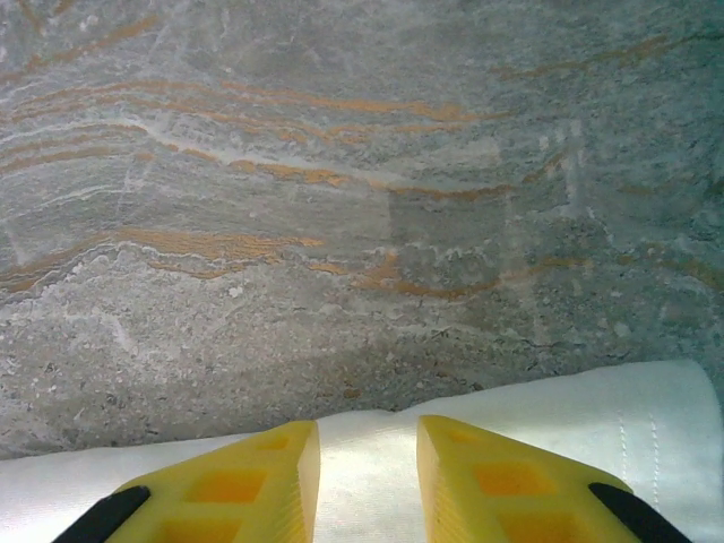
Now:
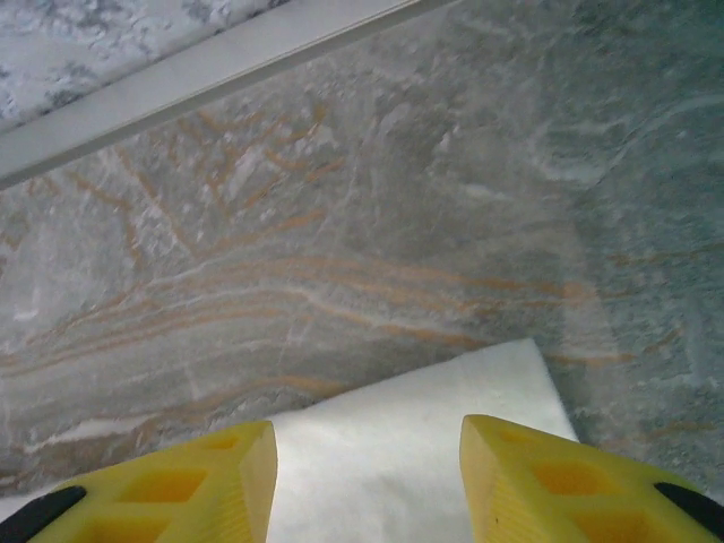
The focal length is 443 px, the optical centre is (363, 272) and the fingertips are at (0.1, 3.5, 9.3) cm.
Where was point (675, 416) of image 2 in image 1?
[550, 252]
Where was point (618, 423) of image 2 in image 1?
[490, 263]
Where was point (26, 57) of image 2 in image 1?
out of view
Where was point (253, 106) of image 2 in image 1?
out of view
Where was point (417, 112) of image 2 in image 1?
out of view
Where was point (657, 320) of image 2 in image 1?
[539, 145]
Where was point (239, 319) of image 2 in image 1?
[64, 162]
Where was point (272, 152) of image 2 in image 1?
out of view
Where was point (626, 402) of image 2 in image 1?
[500, 239]
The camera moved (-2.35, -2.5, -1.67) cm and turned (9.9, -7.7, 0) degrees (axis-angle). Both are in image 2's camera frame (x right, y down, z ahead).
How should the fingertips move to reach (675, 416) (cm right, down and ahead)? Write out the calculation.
Same point in image 1: (550, 252)
Lens distortion: small
With the camera's turn undone = (550, 252) rotated by (-9.9, 7.7, 0) degrees = (627, 330)
Disparity in y = 330 - 416 = -86 px
Pixels from centre = 330 - 272 = 58 px
Depth = (focal length × move down - pixels from centre × move ahead) / disparity = (443 × (-2.5) - 58 × (-1.67)) / (-86) = (-1107.5 - (-96.86)) / (-86) = -1010.64 / (-86) = 11.8 cm
Right of the camera ≈ 8.5 cm
Down from the camera ≈ 3.9 cm
Offset = (right, down, depth) - fingertips = (8.5, 3.9, 11.8) - (0.1, 3.5, 9.3) = (8.4, 0.4, 2.5) cm
Would the fingertips close on that exact spot? no
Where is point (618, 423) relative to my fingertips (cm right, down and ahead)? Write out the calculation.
Same point in image 1: (490, 263)
Lens distortion: small
With the camera's turn undone = (490, 263) rotated by (-9.9, 7.7, 0) degrees = (560, 342)
Disparity in y = 342 - 423 = -81 px
Pixels from centre = 342 - 272 = 70 px
Depth = (focal length × move down - pixels from centre × move ahead) / disparity = (443 × (-2.5) - 70 × (-1.67)) / (-81) = (-1107.5 - (-116.9)) / (-81) = -990.6 / (-81) = 12.2 cm
Right of the camera ≈ 7.1 cm
Down from the camera ≈ 4.3 cm
Offset = (right, down, depth) - fingertips = (7.1, 4.3, 12.2) - (0.1, 3.5, 9.3) = (7.0, 0.8, 2.9) cm
Would the fingertips close on that exact spot? no
